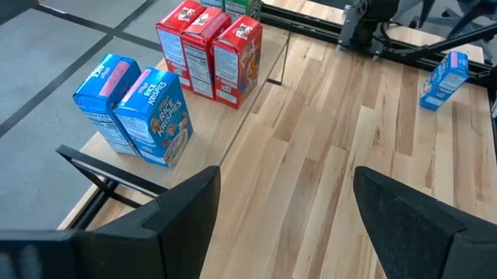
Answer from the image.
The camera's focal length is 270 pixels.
As seen in the photo, from the red box seen at column 212, row 22 the gripper is off to the right.
As viewed by the camera, the gripper fingers sit, relative to the blue rectangular cardboard cereal box seen at column 97, row 96, on the right.
The way the blue rectangular cardboard cereal box seen at column 97, row 96 must go, vertically in the frame, to land at the red box seen at column 212, row 22 is up.
